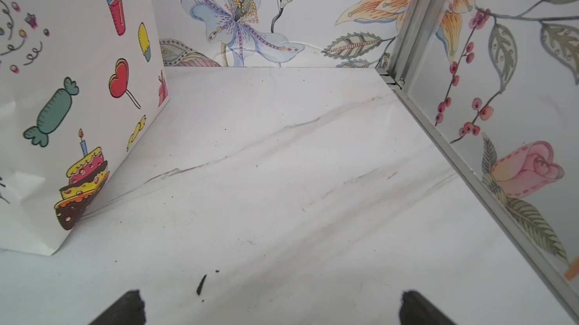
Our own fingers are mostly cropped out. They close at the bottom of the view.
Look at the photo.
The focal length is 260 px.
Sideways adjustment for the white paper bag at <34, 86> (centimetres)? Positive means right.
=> -12.9
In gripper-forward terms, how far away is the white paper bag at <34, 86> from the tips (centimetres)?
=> 7.9
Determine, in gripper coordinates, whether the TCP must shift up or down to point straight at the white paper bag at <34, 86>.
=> up
